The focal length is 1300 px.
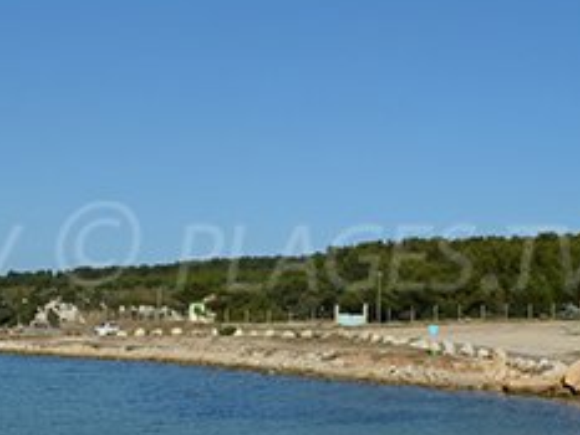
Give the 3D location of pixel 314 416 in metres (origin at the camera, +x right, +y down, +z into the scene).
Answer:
(0.77, 6.20, 40.24)

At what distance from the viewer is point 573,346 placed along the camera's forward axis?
70.8 m

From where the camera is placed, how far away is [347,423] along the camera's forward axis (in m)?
37.6

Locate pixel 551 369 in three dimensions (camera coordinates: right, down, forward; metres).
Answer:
(10.61, 6.23, 53.74)

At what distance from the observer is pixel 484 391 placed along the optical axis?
52730mm

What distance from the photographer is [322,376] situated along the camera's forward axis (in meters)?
62.9

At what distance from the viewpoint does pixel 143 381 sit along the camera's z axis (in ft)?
195

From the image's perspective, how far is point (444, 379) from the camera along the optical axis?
56367 millimetres

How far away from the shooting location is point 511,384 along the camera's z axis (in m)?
52.7

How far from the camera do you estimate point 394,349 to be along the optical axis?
70071mm

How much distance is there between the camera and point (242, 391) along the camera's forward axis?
52.8 meters

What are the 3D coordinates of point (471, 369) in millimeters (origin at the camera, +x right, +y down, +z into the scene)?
(7979, 6732, 57833)
